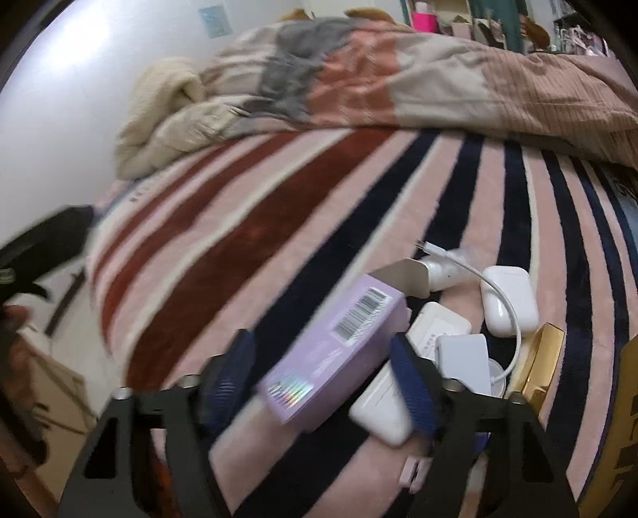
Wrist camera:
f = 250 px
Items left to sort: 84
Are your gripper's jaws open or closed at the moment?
The jaws are open.
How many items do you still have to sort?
84 items
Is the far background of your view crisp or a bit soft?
A bit soft
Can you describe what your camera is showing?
A gripper reaches over a bed with striped covers, where a lilac box, several white gadgets with a cable and a shiny gold item are lying.
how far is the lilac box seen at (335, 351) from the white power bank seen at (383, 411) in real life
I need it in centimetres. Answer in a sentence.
Measured in 3D, the distance from the white power bank seen at (383, 411) to the lilac box seen at (335, 351) is 4.1 cm.
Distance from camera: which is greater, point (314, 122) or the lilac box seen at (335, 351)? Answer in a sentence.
Ranking point (314, 122) and the lilac box seen at (335, 351) by depth, the farther comes out as point (314, 122).
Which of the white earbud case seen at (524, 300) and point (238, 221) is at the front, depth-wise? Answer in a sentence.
Measured from the camera, the closer of the white earbud case seen at (524, 300) and point (238, 221) is the white earbud case seen at (524, 300).
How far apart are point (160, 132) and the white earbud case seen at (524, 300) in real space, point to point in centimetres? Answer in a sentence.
The segment joining point (160, 132) and the white earbud case seen at (524, 300) has a length of 70.4 cm.
